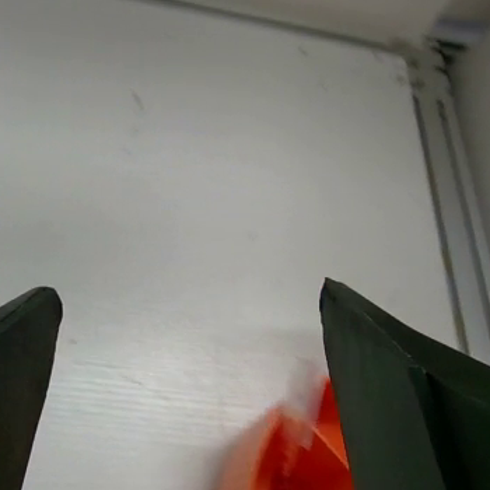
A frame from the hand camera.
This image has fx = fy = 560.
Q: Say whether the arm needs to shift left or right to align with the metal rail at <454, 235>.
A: right
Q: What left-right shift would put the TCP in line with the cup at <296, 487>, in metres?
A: right: 0.05 m
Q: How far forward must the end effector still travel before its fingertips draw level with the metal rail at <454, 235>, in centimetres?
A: 22 cm
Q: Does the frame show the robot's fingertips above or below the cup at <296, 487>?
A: above
